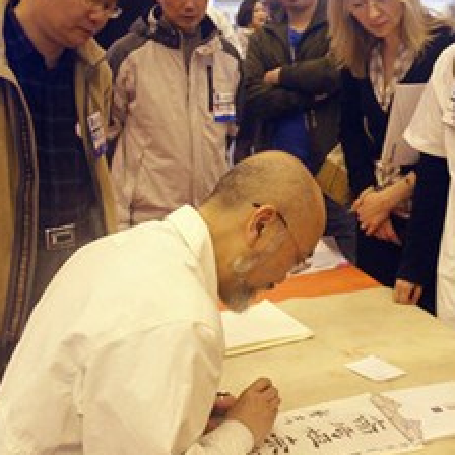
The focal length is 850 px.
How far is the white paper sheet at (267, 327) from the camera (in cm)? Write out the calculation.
Endpoints: (225, 352), (312, 332)
Physical size: about 19.0 cm
Apparent size = sqrt((312 - 225)^2 + (352 - 332)^2) = 89 px
Depth = focal length * physical size / apparent size = 850 * 19.0 / 89 = 181.5 cm
